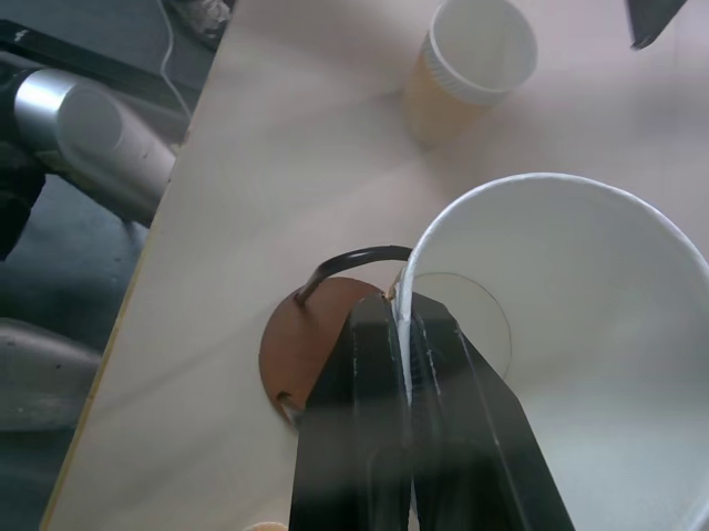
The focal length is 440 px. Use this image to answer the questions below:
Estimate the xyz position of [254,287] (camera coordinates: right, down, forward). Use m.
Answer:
(-0.061, 0.013, 0.284)

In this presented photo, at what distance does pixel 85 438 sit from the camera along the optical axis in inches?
9.72

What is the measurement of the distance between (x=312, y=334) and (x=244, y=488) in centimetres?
10.1

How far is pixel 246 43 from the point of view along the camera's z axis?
0.317 m

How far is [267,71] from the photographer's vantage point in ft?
1.037

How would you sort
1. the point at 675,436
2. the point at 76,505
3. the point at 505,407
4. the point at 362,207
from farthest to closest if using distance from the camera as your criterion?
1. the point at 362,207
2. the point at 76,505
3. the point at 675,436
4. the point at 505,407

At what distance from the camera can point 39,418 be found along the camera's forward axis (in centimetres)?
42.7

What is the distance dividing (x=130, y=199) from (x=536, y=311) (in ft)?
1.506

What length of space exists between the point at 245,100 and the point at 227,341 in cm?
16.9

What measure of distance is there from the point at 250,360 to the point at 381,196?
146 mm

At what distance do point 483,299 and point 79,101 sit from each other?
1.359ft

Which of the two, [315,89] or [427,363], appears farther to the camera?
[315,89]

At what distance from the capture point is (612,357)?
11.2cm

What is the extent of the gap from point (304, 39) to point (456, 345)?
1.053 feet

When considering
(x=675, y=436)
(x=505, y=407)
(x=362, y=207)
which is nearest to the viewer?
(x=505, y=407)

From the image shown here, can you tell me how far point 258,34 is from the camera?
32.0 centimetres

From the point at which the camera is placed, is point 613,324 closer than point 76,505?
Yes

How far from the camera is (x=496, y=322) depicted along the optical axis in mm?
151

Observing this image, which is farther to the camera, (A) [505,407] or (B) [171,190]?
(B) [171,190]

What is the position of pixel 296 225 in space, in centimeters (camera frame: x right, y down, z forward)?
(-3.5, -2.8, 29.9)

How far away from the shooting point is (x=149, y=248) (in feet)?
0.900

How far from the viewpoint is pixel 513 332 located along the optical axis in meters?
0.151

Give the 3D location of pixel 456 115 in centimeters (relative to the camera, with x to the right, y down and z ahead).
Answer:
(7.3, -10.1, 28.9)
